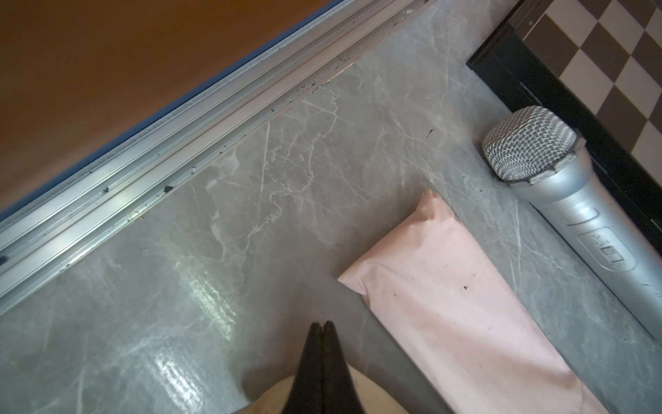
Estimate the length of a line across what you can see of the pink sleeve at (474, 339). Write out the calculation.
Actual span ≈ 7.7 cm
Edges: (428, 380), (519, 300)
Apparent span = √((519 - 428)² + (380 - 300)²) = 121 px
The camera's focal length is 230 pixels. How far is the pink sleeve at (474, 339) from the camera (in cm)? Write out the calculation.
Distance from the camera = focal length × actual span / apparent span = 230 × 7.7 / 121 = 14.6 cm
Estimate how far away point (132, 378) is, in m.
0.123
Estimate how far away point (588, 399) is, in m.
0.145
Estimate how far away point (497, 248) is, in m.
0.175
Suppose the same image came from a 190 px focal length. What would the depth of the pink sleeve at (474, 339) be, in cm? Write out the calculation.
Distance from the camera = focal length × actual span / apparent span = 190 × 7.7 / 121 = 12.1 cm
